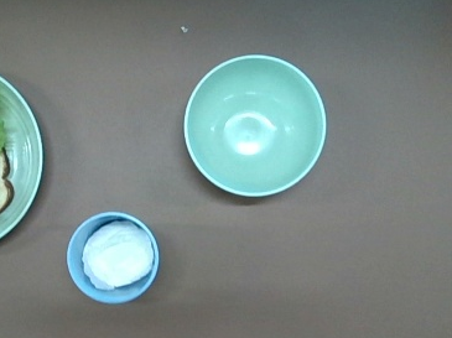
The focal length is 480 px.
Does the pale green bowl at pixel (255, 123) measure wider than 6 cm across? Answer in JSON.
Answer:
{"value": true}
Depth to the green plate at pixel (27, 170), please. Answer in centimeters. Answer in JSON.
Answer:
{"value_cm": 50.9}
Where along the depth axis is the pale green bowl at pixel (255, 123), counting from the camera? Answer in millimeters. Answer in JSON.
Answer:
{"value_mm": 499}
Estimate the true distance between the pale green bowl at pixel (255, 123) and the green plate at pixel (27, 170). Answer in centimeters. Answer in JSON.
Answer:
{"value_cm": 24.5}
